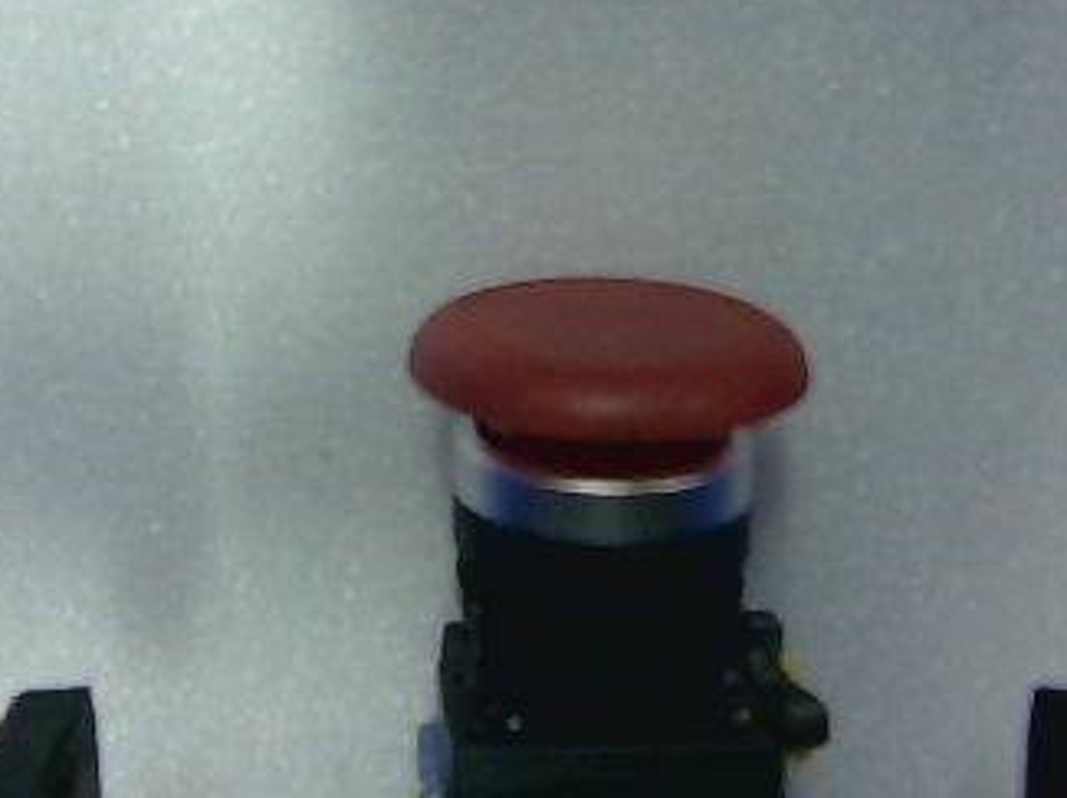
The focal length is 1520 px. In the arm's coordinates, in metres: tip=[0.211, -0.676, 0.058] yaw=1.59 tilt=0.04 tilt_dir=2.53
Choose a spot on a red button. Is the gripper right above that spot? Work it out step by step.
Red button: pixel (612, 632)
Going straight down, the gripper lands at: (576, 719)
Offset right in the image ~ 0.002 m
Offset up in the image ~ 0.016 m
Image right, in the arm's axes = (cos(yaw), sin(yaw)) = (cos(1.59), sin(1.59)) = (-0.019, 1.000)
Image up, in the arm's axes = (-sin(yaw), cos(yaw)) = (-1.000, -0.019)
Move = offset right * image right + offset up * image up = 0.002 * (-0.019, 1.000) + 0.016 * (-1.000, -0.019) = (-0.016, 0.002) m
Goal = tip + move = (0.211, -0.676) + (-0.016, 0.002) = (0.195, -0.674) m
Length of the move = sqrt((-0.016)**2 + 0.002**2) = 0.016 m
Lined up (within 0.02 m)? 0.016 < 0.02, so yes
